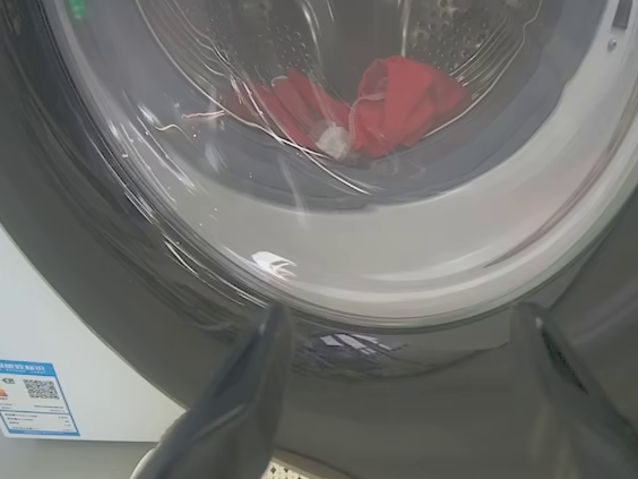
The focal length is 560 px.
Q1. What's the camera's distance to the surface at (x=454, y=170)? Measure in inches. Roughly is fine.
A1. 15 in, roughly.

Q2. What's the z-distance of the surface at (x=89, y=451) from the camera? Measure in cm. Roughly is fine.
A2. Around 61 cm.

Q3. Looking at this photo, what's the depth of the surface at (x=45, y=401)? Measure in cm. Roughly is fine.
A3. The depth is 55 cm.

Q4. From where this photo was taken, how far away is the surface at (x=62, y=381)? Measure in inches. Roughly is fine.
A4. The depth is 21 in.

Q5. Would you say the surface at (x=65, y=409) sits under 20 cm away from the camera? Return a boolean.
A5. false

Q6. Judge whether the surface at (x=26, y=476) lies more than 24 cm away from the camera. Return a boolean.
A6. true

